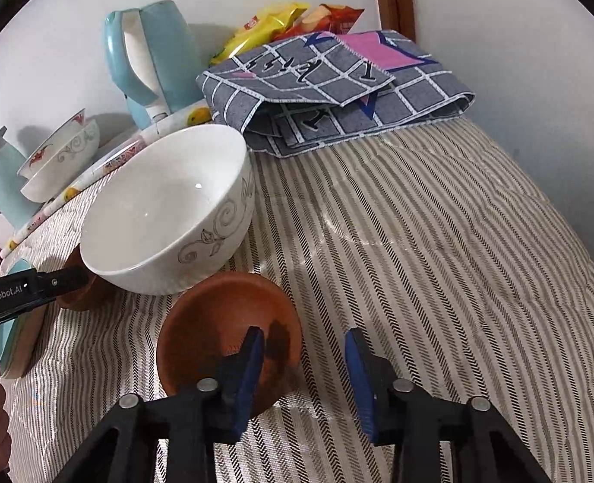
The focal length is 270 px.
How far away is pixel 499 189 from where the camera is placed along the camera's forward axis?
166mm

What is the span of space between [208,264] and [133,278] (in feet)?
0.13

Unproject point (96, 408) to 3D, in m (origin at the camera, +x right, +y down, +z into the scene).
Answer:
(-0.143, 0.111, 0.118)

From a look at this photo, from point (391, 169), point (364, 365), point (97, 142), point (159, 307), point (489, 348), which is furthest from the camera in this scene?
point (97, 142)

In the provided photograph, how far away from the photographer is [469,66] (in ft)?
0.95

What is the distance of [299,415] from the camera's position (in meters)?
0.11

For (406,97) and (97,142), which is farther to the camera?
(97,142)

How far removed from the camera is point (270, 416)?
0.353ft

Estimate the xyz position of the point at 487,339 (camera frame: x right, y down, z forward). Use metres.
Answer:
(0.100, 0.049, 0.107)

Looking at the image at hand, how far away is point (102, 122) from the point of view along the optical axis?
1.341 feet

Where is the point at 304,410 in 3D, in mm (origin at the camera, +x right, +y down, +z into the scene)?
(3, 79, 107)

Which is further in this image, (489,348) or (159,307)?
(159,307)

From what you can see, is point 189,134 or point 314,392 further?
point 189,134

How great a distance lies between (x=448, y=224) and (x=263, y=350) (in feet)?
0.45

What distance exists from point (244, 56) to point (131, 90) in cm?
14.5

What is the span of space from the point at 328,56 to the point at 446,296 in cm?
27.2

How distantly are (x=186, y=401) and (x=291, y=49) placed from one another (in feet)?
1.08

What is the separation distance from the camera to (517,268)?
0.12 meters

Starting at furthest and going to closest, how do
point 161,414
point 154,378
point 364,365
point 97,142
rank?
1. point 97,142
2. point 154,378
3. point 364,365
4. point 161,414

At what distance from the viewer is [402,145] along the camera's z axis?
21.3cm

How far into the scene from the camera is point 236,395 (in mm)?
69

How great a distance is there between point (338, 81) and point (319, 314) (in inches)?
9.13

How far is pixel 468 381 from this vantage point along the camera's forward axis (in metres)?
0.10
